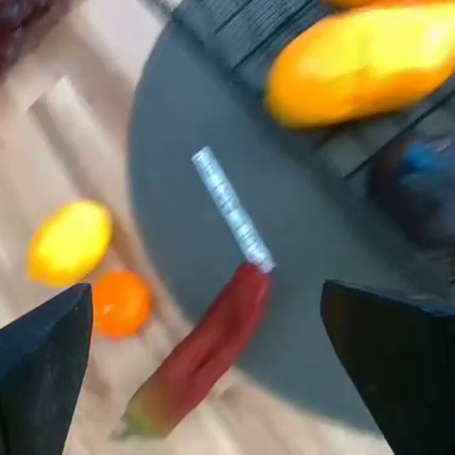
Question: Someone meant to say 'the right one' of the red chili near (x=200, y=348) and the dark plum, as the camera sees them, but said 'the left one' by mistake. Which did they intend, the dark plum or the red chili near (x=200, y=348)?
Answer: The dark plum

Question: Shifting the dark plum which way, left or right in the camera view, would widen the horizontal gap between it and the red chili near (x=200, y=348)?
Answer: Right

